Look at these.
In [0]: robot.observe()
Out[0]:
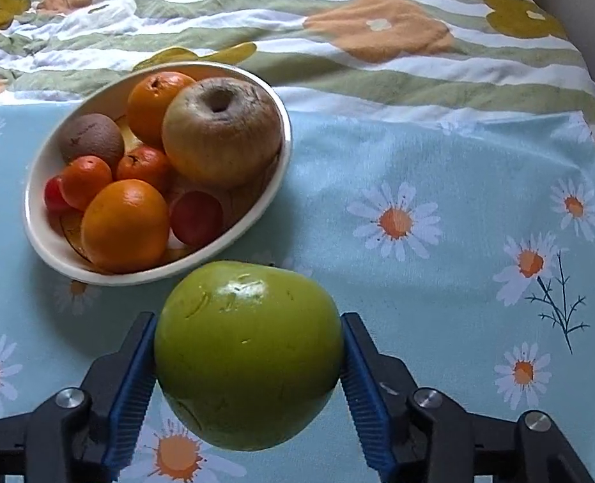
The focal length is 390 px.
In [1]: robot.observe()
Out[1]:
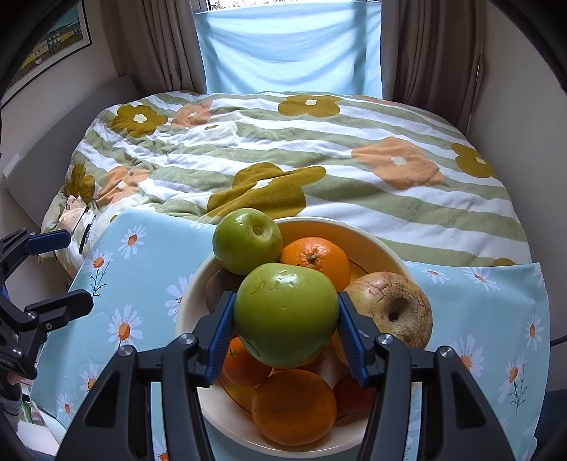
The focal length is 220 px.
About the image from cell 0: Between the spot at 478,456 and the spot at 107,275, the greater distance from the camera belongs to the spot at 107,275.
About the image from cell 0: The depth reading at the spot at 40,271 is 0.239 m.
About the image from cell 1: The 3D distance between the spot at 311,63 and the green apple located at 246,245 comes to 1.324 m.
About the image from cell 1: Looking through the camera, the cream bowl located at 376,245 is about 0.175 m away.
